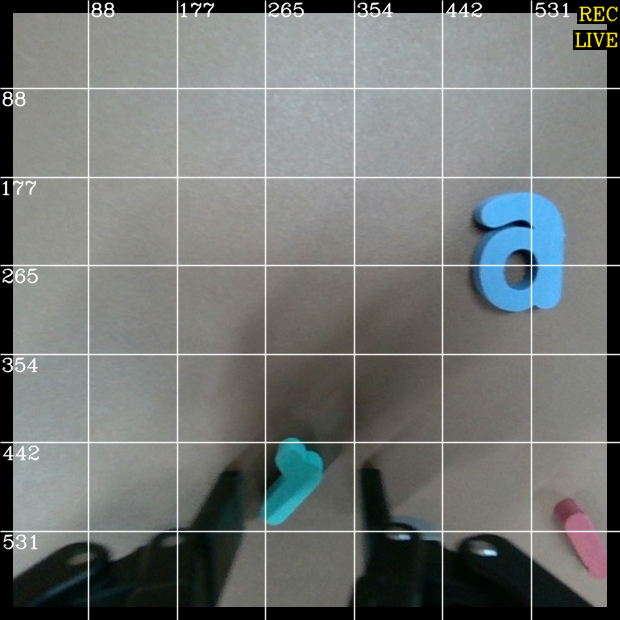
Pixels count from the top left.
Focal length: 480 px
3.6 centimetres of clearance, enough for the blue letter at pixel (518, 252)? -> Yep
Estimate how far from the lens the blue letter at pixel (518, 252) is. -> 14.1 centimetres
